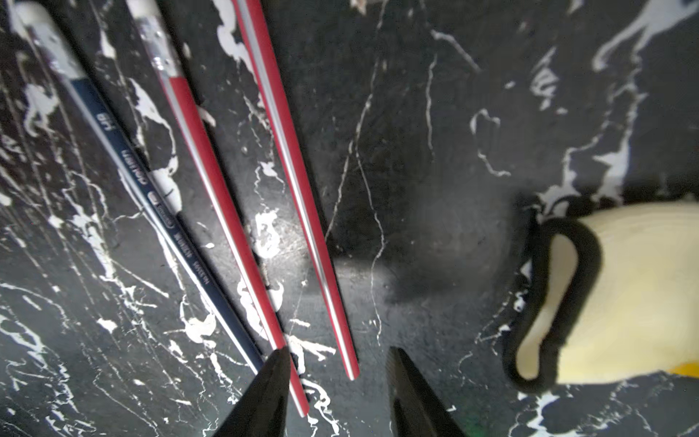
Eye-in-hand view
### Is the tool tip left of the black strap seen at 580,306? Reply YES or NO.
YES.

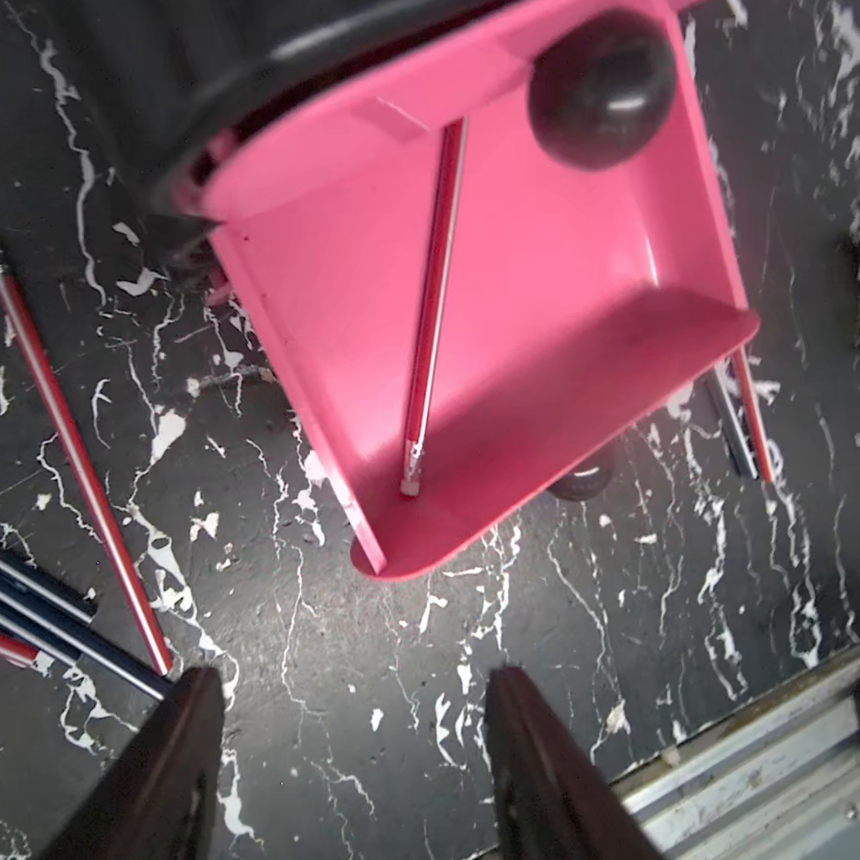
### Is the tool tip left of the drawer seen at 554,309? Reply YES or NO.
YES.

